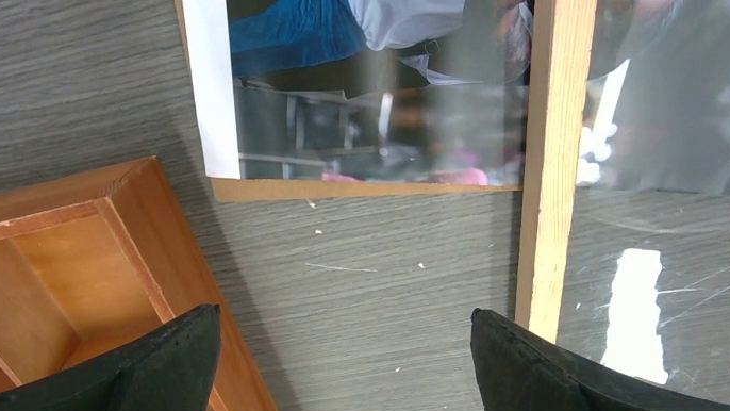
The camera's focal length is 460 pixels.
remaining end effector advance to the wood strip located at column 538, row 266 (centimetres): 4.9
hand lateral shift for the wood strip located at column 538, row 266 (centimetres): right: 8.8
